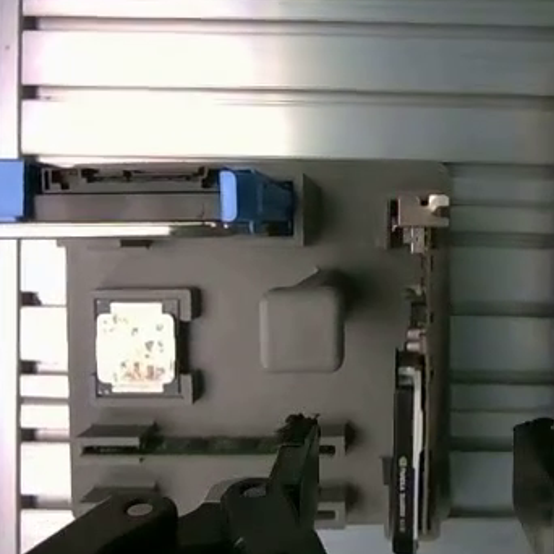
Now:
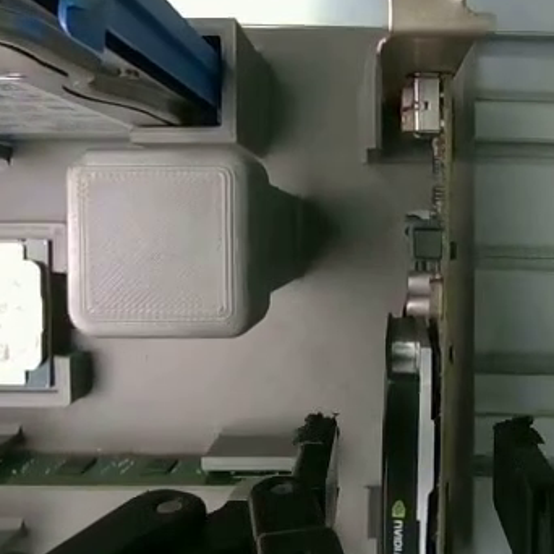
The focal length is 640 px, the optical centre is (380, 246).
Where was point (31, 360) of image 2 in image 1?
[167, 377]
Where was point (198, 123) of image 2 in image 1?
[279, 234]
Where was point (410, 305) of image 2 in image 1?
[408, 345]
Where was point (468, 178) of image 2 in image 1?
[446, 260]
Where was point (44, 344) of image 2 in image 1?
[175, 367]
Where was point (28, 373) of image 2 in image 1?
[165, 385]
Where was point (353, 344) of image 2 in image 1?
[372, 364]
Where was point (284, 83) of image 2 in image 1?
[326, 196]
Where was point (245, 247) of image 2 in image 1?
[338, 335]
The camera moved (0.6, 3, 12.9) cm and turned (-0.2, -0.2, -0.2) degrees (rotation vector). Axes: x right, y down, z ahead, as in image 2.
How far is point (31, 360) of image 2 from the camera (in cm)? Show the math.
In image 1: (167, 377)
Lens distortion: small
With the camera's turn undone = (167, 377) rotated by (0.2, 0.2, 0.2) degrees = (169, 374)
Parallax in x = 169 - 31 = 138 px
Pixels from centre = 169 - 380 = -211 px
Depth = (focal length * move right - pixels from centre * move ahead) / parallax = (640 * 0.6 - (-211) * 12.9) / 138 = (384 - (-2721.9)) / 138 = 3105.9 / 138 = 22.5 cm
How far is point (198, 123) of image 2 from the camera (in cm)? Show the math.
In image 1: (279, 234)
Lens distortion: small
With the camera's turn undone = (279, 234) rotated by (0.2, 0.2, 0.2) degrees = (281, 231)
Parallax in y = 231 - 123 = 108 px
Pixels from centre = 231 - 246 = -15 px
Depth = (focal length * move down - pixels from centre * move ahead) / parallax = (640 * 3 - (-15) * 12.9) / 108 = (1920 - (-193.5)) / 108 = 2113.5 / 108 = 19.6 cm
